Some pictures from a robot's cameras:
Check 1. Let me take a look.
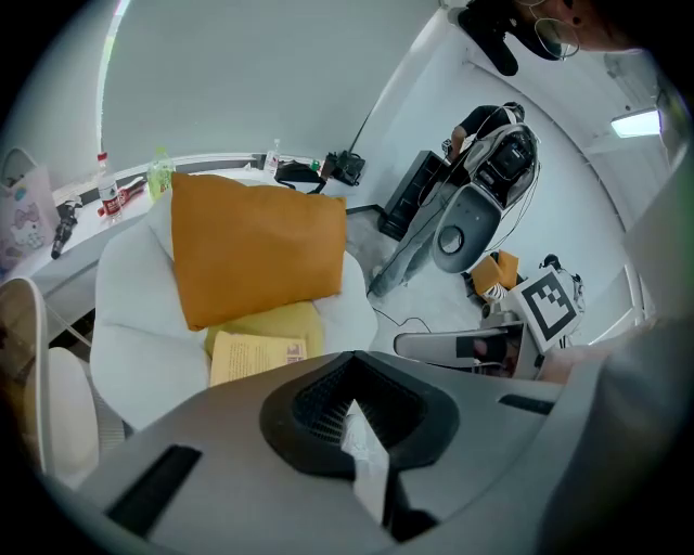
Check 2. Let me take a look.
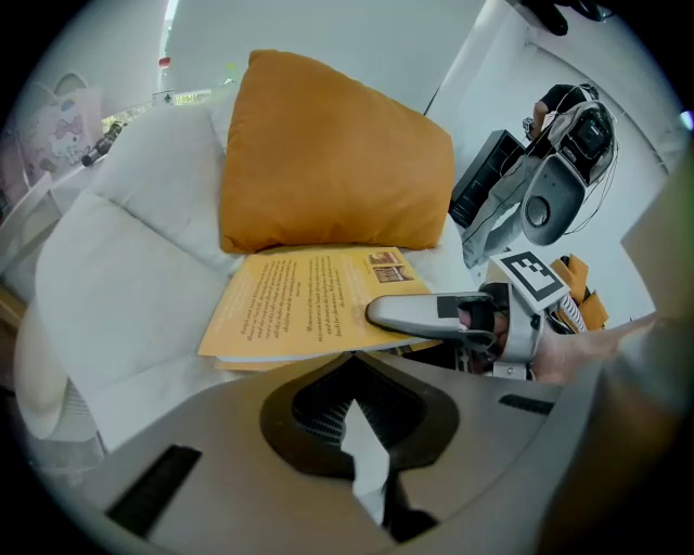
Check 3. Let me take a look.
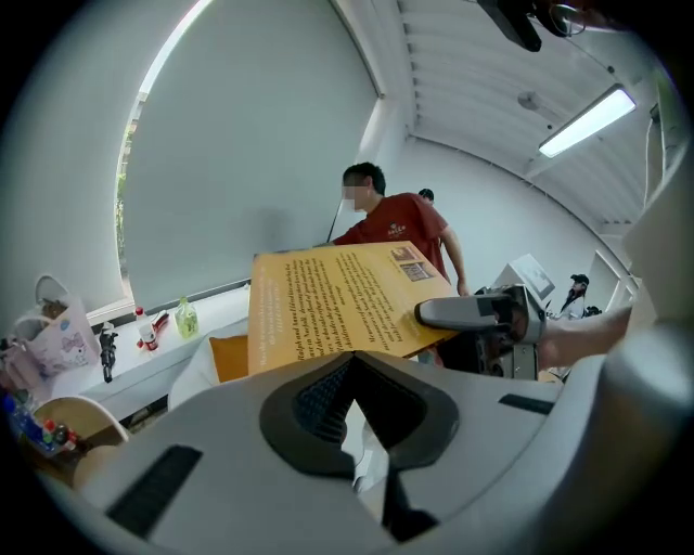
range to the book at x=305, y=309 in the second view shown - 16 cm
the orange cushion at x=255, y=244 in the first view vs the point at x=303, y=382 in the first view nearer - the point at x=303, y=382 in the first view
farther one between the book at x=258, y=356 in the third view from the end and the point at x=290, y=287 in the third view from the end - the point at x=290, y=287 in the third view from the end
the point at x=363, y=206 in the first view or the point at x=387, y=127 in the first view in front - the point at x=387, y=127 in the first view
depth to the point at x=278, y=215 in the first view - 38 cm
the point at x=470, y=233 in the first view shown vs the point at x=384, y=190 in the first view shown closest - the point at x=470, y=233 in the first view shown
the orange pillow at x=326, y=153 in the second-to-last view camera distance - 21 cm
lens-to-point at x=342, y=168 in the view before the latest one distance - 22 cm
